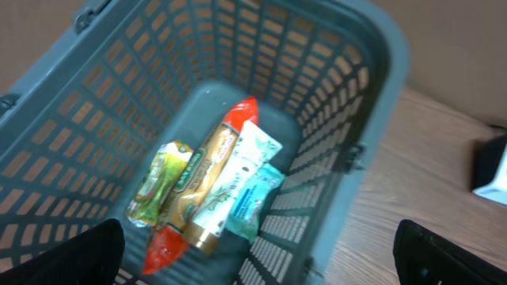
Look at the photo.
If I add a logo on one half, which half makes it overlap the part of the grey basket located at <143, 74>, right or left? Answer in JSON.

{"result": "left"}

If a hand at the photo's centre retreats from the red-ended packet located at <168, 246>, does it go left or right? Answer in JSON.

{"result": "right"}

